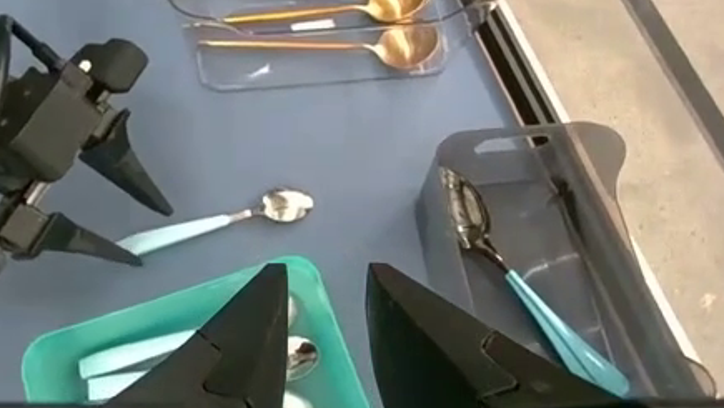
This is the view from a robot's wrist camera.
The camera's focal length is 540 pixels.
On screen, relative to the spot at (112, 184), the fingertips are lower.
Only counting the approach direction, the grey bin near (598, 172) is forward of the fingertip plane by 27.4 cm.
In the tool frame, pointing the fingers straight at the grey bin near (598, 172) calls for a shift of 21.4 cm to the right and 6.3 cm down.
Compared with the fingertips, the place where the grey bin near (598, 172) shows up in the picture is higher.
